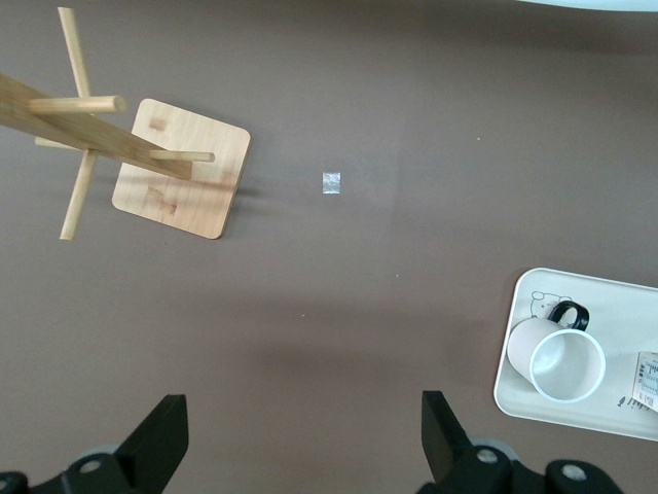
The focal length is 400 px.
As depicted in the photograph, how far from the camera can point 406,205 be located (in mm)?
566

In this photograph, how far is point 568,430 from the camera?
586 mm

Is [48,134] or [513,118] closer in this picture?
[48,134]

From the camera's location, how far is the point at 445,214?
56.7cm

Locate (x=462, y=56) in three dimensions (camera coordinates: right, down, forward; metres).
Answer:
(0.181, -0.273, 0.552)

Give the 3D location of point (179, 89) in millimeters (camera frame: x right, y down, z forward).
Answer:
(-215, -228, 556)

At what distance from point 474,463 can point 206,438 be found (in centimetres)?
58.0

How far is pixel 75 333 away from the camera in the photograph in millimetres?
579

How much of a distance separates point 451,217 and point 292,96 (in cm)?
28.3

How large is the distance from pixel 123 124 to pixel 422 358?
54.2 centimetres

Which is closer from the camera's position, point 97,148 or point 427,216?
point 97,148

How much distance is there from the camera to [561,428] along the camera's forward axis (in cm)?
58.5

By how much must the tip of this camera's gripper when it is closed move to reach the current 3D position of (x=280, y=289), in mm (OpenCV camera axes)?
(-64, -7, 409)

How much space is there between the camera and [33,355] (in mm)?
581

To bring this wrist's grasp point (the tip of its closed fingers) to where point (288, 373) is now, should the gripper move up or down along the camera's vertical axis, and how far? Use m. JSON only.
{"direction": "down", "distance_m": 0.115}

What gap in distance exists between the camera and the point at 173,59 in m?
0.554

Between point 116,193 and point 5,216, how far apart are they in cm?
16.9

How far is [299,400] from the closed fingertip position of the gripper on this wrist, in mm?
449

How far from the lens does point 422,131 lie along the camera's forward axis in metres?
0.559

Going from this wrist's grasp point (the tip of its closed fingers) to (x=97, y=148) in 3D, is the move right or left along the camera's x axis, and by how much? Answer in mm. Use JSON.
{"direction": "left", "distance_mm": 191}

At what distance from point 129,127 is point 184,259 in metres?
0.202

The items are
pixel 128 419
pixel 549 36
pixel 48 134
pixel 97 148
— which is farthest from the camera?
pixel 128 419

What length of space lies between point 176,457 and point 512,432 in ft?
1.916

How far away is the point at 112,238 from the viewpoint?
57.0 centimetres

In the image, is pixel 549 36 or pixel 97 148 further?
pixel 549 36

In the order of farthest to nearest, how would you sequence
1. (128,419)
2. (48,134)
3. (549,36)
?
(128,419), (549,36), (48,134)

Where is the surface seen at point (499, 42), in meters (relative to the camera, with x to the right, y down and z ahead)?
(0.233, -0.291, 0.550)
